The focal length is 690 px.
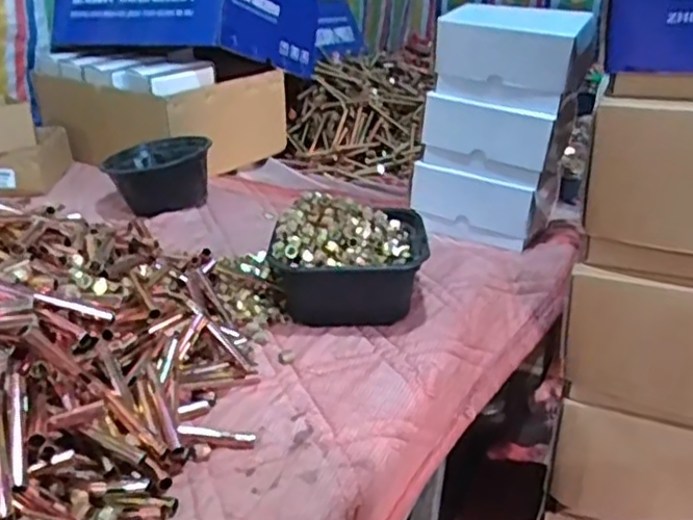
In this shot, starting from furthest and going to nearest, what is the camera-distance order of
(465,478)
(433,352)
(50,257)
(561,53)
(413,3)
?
(413,3)
(465,478)
(561,53)
(433,352)
(50,257)

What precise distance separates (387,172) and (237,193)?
0.28 metres

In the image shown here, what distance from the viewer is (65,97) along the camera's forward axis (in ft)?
3.95

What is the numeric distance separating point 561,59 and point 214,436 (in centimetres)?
61.2

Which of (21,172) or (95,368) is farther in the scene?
(21,172)

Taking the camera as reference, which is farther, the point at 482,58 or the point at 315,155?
the point at 315,155

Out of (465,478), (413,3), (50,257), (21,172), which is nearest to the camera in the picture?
(50,257)

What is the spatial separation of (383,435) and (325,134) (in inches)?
32.03

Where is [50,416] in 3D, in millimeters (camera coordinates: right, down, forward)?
(-212, 112, 494)

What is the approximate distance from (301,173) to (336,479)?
0.74 metres

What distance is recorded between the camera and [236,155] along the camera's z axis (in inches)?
47.74

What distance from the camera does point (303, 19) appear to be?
1.22 metres

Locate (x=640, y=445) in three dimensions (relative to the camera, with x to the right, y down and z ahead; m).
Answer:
(0.342, 0.216, 0.803)

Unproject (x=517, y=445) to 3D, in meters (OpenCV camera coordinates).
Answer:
(0.288, 0.312, 1.161)

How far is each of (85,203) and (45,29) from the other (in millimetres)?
392

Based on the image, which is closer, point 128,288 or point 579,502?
point 128,288

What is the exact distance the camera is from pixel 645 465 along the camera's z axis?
0.81 metres

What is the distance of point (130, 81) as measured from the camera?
1081mm

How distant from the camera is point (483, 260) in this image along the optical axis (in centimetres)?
85.7

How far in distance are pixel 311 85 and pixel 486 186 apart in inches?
19.73

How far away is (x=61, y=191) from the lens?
110.2 centimetres

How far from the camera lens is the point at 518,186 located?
894 millimetres

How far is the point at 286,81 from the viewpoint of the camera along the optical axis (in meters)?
1.27
